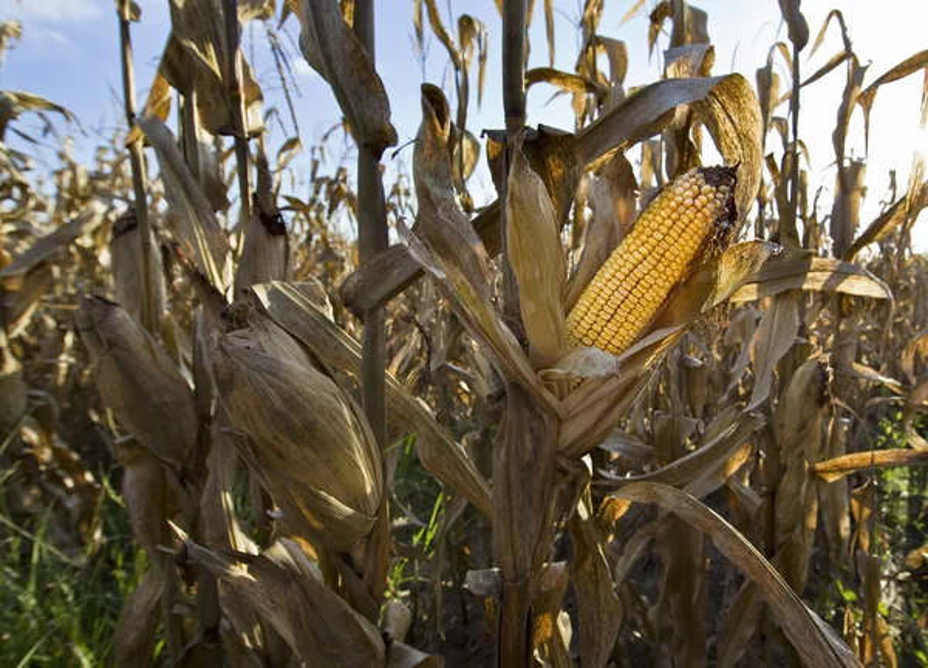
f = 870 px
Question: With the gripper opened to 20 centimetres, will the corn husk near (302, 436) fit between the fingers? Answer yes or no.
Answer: yes

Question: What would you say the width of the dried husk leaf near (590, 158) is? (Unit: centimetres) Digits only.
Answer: 5.1

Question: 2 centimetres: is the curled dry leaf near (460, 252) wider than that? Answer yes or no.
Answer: yes

